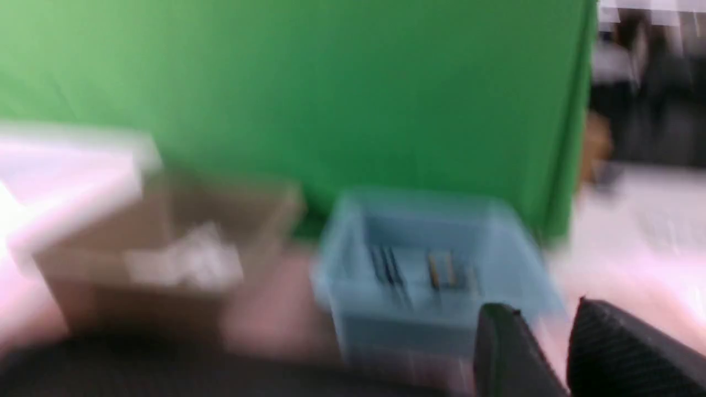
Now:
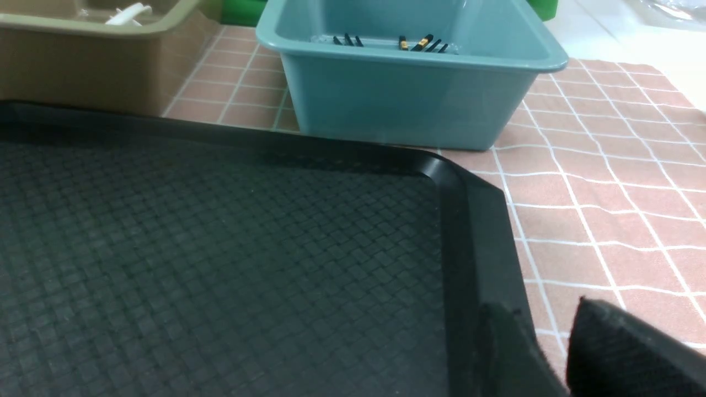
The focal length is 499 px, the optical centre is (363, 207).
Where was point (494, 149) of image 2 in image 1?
hidden
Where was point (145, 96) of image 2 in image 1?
[213, 333]
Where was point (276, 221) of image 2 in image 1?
out of view
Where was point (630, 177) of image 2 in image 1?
out of view
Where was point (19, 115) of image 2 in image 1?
[109, 349]
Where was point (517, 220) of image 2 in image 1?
out of view
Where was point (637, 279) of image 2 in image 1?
out of view
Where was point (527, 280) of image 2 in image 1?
out of view
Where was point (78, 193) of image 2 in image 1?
out of view
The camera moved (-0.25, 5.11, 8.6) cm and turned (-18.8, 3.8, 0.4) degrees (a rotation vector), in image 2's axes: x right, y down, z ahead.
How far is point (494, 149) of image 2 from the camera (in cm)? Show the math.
Same point in image 1: hidden, so can't triangulate
Estimated depth ≈ 44.8 cm
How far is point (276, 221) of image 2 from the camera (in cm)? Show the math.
Same point in image 1: out of view, so can't triangulate
Estimated depth ≈ 33.3 cm
